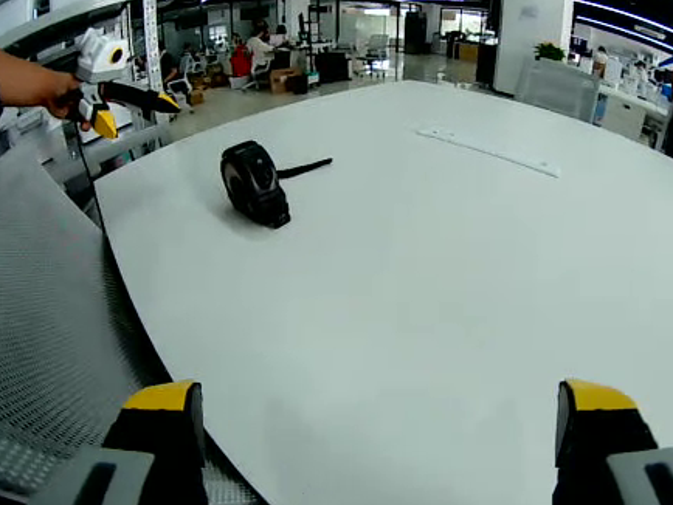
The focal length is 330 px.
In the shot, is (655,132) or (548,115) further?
(655,132)

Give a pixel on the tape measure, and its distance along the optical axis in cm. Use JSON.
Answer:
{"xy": [255, 183], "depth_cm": 35.2}

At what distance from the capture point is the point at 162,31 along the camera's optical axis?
4627mm

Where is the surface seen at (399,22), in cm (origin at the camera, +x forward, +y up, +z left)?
(490.9, 426.9, -102.8)

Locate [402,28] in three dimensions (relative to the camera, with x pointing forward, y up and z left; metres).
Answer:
(4.993, 4.183, -1.101)

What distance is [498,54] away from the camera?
14.015 feet

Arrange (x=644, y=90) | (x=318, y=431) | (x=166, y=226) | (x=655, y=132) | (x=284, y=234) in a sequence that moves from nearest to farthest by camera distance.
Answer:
(x=318, y=431) < (x=284, y=234) < (x=166, y=226) < (x=655, y=132) < (x=644, y=90)

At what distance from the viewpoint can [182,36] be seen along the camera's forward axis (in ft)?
16.073

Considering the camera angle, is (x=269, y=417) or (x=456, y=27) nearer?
(x=269, y=417)

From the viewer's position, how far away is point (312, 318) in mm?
267

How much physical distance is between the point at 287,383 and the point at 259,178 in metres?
0.223

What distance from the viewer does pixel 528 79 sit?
1.346 m

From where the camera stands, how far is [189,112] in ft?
12.685

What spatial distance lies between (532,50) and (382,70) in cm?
257.8

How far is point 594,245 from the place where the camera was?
30.6 cm

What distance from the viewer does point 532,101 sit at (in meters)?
1.355

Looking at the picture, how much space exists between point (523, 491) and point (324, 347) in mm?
176

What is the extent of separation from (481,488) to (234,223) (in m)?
0.365
